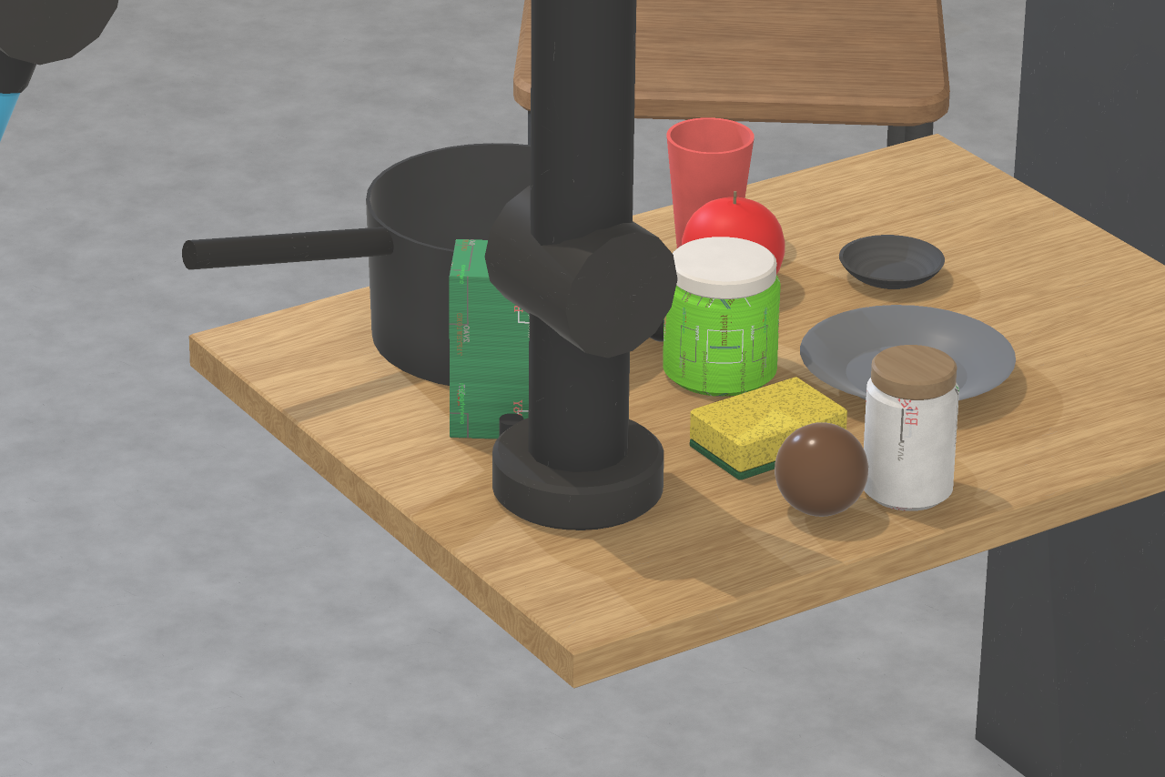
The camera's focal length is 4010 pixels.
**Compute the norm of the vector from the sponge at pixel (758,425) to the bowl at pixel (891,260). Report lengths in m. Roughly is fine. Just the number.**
0.4

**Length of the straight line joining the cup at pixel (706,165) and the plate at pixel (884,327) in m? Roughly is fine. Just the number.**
0.2

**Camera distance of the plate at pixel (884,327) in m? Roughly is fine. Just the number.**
3.1

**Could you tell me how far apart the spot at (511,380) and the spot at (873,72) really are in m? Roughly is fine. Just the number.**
1.2

